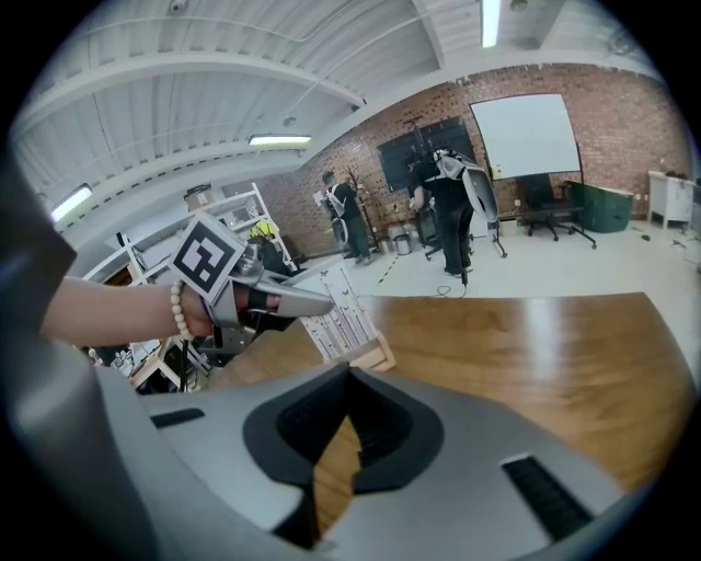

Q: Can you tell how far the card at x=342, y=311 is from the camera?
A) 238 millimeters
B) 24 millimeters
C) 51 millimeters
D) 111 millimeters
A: A
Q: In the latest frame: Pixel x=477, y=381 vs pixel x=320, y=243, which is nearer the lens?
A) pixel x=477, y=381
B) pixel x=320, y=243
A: A
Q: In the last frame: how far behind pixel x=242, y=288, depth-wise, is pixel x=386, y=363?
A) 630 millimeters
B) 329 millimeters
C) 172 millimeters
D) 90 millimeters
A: D
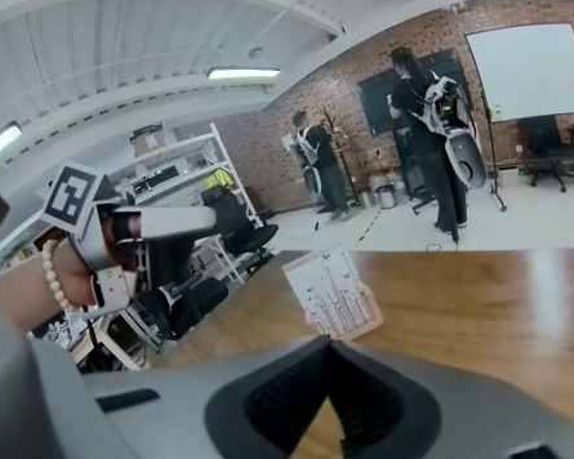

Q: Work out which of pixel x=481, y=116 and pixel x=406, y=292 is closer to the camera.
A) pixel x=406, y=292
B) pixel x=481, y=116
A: A
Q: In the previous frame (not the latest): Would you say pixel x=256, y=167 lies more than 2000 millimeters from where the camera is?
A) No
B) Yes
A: B
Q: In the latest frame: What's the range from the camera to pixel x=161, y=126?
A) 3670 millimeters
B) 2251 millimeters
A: B
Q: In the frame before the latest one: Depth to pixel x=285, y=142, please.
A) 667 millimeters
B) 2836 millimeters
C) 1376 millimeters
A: B
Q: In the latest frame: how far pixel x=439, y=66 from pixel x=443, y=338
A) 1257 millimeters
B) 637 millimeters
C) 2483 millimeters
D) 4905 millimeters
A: C
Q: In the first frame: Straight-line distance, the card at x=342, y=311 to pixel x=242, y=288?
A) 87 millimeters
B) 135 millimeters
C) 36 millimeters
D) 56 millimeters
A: B
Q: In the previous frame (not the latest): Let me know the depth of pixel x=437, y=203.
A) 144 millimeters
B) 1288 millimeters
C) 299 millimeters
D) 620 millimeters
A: B
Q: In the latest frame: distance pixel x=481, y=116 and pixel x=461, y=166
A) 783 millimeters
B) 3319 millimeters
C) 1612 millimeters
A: C
